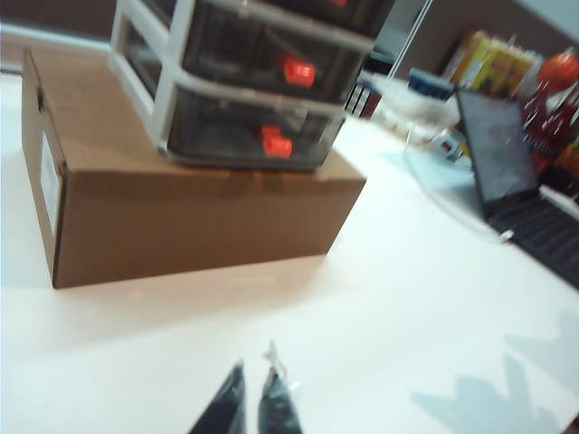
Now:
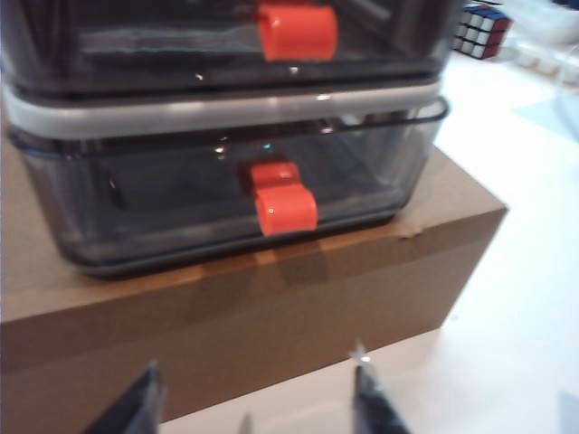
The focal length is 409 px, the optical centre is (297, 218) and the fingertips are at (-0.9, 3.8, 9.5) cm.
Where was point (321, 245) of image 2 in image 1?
[283, 175]
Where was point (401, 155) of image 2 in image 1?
[322, 139]
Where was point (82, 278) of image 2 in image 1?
[173, 163]
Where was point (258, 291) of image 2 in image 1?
[251, 191]
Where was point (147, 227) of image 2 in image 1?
[209, 144]
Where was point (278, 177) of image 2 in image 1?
[273, 132]
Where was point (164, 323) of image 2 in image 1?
[207, 196]
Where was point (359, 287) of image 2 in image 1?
[294, 207]
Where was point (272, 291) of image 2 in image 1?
[257, 193]
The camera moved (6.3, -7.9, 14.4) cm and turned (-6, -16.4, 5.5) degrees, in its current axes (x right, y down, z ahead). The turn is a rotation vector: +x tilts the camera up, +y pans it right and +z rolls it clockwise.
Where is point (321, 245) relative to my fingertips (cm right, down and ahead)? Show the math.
Same point in image 1: (283, 175)
Lens distortion: small
Without the rotation = (283, 175) rotated by (6, 16.4, -5.5) degrees = (397, 125)
Parallax in y = 125 - 245 = -120 px
Pixels from centre = 125 - 218 = -93 px
Depth = (focal length * move down - pixels from centre * move ahead) / parallax = (409 * (-7.9) - (-93) * 14.4) / (-120) = (-3231.1 - (-1339.2)) / (-120) = -1891.9 / (-120) = 15.8 cm
Right of the camera = (x - centre x) * depth / focal length = (321 - 297) * 15.8 / 409 = 0.9 cm
Down from the camera = (y - centre y) * depth / focal length = (245 - 218) * 15.8 / 409 = 1.0 cm
From the fingertips = (right, down, depth) - fingertips = (0.9, 1.0, 15.8) - (-0.9, 3.8, 9.5) = (1.8, -2.8, 6.3) cm
Would closing now pinch that exact spot? no
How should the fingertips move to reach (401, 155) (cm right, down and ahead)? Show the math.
Same point in image 1: (322, 139)
Lens distortion: small
Without the rotation = (322, 139) rotated by (6, 16.4, -5.5) degrees = (437, 79)
Parallax in y = 79 - 155 = -76 px
Pixels from centre = 79 - 218 = -139 px
Depth = (focal length * move down - pixels from centre * move ahead) / parallax = (409 * (-7.9) - (-139) * 14.4) / (-76) = (-3231.1 - (-2001.6)) / (-76) = -1229.5 / (-76) = 16.2 cm
Right of the camera = (x - centre x) * depth / focal length = (401 - 297) * 16.2 / 409 = 4.1 cm
Down from the camera = (y - centre y) * depth / focal length = (155 - 218) * 16.2 / 409 = -2.5 cm
From the fingertips = (right, down, depth) - fingertips = (4.1, -2.5, 16.2) - (-0.9, 3.8, 9.5) = (5.0, -6.3, 6.7) cm
Would closing now pinch that exact spot? no
